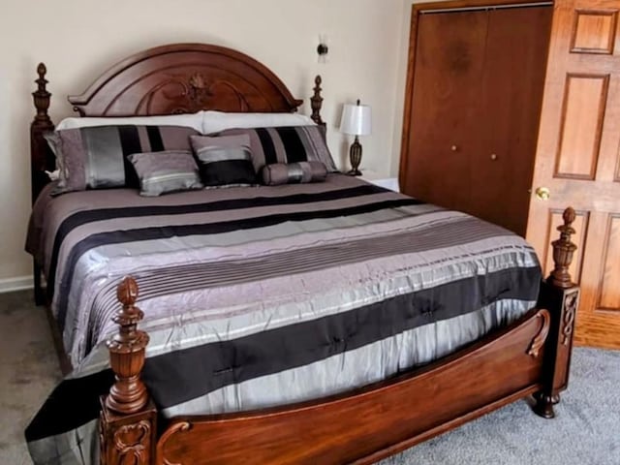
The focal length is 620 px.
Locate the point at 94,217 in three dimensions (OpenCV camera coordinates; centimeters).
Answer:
(-92, -6, 263)

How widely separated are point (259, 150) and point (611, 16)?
75.1 inches

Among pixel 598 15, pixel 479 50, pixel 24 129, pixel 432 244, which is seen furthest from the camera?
pixel 479 50

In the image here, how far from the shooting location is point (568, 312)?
2523 millimetres

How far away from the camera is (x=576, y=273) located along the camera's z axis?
3275 millimetres

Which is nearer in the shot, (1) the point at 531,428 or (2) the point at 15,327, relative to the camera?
(1) the point at 531,428

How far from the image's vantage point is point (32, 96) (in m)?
3.47

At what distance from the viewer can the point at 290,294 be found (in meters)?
1.91

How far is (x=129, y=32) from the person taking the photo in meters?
3.70

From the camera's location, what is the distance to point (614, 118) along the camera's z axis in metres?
3.02

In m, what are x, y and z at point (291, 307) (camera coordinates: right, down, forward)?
(-0.06, 0.23, 1.87)

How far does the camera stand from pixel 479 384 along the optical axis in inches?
91.7

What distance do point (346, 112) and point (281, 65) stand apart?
57cm

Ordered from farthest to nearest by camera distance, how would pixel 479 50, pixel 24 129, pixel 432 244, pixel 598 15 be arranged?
pixel 479 50 > pixel 24 129 > pixel 598 15 > pixel 432 244

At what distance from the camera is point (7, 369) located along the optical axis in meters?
2.80

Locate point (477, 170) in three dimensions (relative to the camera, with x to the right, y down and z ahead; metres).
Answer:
(1.18, -0.44, 4.36)

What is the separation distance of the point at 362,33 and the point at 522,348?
290 cm

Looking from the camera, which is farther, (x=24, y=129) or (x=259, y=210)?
(x=24, y=129)

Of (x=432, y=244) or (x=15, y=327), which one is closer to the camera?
(x=432, y=244)

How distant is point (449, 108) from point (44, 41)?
8.87ft

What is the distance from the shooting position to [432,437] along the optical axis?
2234 mm

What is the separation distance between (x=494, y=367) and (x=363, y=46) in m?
2.96

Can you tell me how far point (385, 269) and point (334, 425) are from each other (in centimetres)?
55
